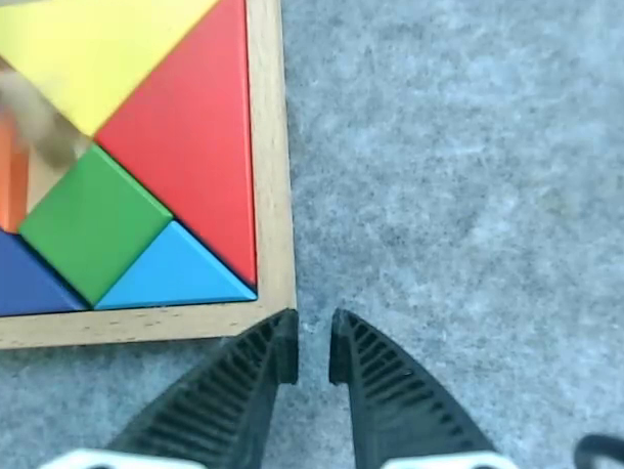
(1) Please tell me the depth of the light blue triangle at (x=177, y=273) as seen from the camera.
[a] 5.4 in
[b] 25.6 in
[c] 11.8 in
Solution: a
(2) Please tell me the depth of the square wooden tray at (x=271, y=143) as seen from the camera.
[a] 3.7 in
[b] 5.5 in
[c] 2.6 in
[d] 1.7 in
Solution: b
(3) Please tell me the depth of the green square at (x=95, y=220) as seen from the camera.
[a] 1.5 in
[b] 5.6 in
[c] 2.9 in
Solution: b
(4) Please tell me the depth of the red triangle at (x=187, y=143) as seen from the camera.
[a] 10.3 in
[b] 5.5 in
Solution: b
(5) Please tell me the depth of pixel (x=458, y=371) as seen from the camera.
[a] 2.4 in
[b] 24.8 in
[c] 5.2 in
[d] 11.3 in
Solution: c
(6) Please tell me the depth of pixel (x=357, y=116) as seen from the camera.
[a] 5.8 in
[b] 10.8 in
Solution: a
